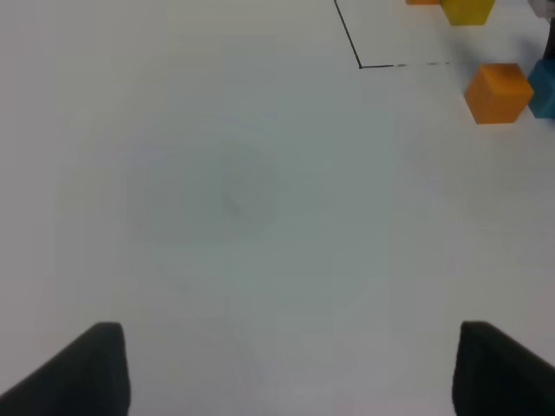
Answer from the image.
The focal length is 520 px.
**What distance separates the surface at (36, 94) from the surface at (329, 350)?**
13.4 inches.

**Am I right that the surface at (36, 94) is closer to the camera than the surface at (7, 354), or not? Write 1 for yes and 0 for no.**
0

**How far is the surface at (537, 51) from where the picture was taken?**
22.4 inches.

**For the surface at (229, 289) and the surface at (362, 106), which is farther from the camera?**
The surface at (362, 106).

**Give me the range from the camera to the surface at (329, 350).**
13.7 inches.

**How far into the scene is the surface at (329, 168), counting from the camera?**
17.6 inches.

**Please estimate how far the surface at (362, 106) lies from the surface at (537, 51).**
8.8 inches.

